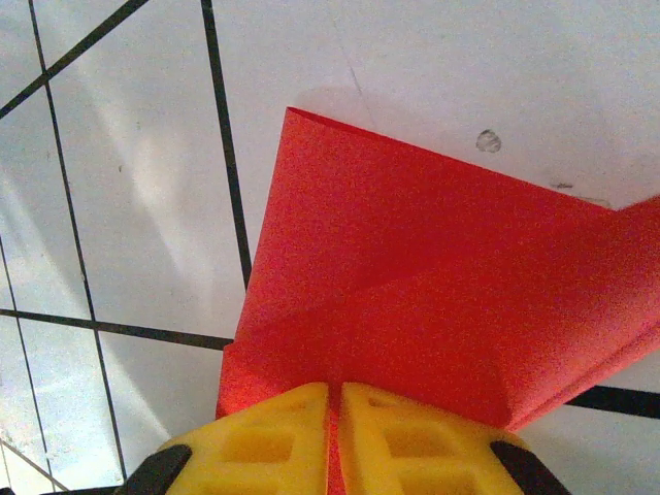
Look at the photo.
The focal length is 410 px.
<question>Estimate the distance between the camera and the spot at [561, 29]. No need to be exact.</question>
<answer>I'd estimate 6 cm.</answer>
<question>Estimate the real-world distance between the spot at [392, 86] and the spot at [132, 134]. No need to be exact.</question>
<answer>I'd say 9 cm.</answer>
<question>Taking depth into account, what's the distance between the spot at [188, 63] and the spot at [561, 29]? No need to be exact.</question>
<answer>Somewhere around 9 cm.</answer>
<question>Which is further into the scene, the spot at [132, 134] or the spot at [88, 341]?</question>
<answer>The spot at [88, 341] is further.</answer>
